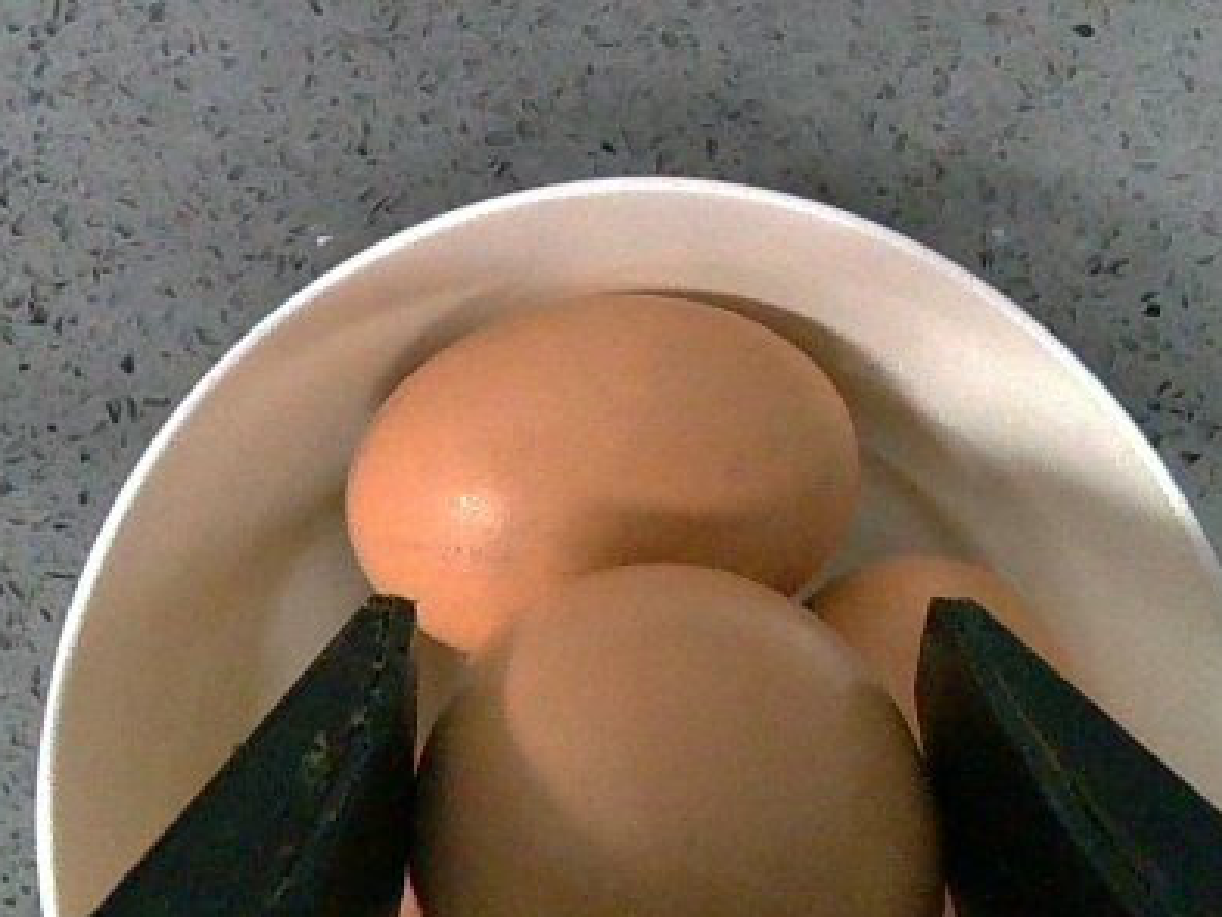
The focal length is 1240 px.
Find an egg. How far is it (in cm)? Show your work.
Location: (595, 433)
Edges: (348, 505), (847, 414)
Size in pixels = sqrt((847 - 348)^2 + (505 - 414)^2) = 507 px
True size: about 5.6 cm
Distance from the camera = focal length * true size / size in pixels = 1240 * 5.6 / 507 = 13.7 cm
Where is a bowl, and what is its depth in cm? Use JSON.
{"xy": [1005, 458], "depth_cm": 13.9}
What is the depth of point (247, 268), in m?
0.173
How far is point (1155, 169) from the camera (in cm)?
17.8
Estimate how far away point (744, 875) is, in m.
0.081
